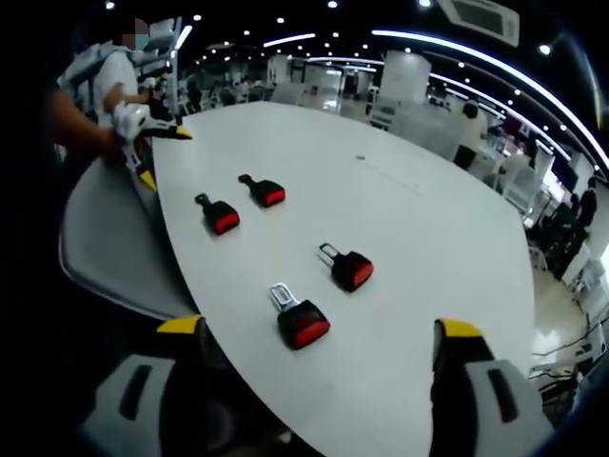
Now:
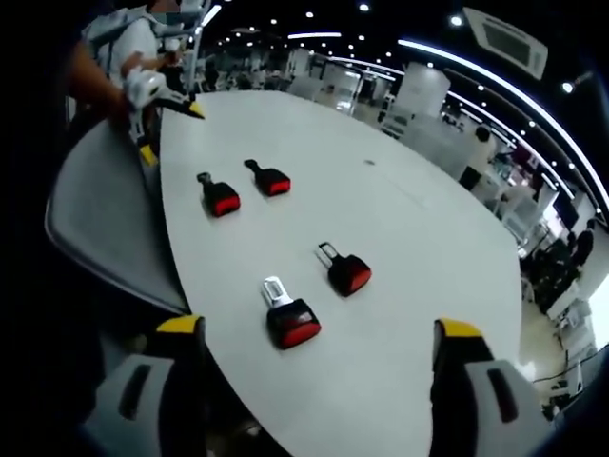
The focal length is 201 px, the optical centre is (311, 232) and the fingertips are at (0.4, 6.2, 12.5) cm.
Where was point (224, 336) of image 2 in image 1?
[240, 342]
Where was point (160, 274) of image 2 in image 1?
[173, 295]
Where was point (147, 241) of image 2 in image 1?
[155, 266]
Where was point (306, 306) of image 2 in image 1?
[314, 306]
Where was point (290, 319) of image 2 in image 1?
[300, 321]
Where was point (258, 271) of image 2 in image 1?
[264, 280]
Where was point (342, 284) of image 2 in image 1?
[346, 280]
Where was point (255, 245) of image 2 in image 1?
[258, 255]
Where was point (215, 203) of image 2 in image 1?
[216, 222]
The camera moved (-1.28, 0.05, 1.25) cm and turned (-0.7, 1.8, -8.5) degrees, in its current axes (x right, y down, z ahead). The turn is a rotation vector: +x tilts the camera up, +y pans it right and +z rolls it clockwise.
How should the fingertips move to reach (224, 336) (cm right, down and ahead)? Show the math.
Match in image 1: (240, 342)
Lens distortion: too large to triangulate
Estimated depth ≈ 18.9 cm
Right of the camera ≈ -9.9 cm
Down from the camera ≈ 11.8 cm
From the fingertips = (right, down, depth) - fingertips = (-9.9, 11.8, 18.9) - (0.4, 6.2, 12.5) = (-10.3, 5.6, 6.4) cm
Would the fingertips close on that exact spot? no
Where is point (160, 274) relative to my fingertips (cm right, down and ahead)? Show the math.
Match in image 1: (173, 295)
Lens distortion: too large to triangulate
Estimated depth ≈ 20.2 cm
Right of the camera ≈ -19.6 cm
Down from the camera ≈ 5.5 cm
From the fingertips = (right, down, depth) - fingertips = (-19.6, 5.5, 20.2) - (0.4, 6.2, 12.5) = (-20.0, -0.7, 7.7) cm
Would the fingertips close on that exact spot? no
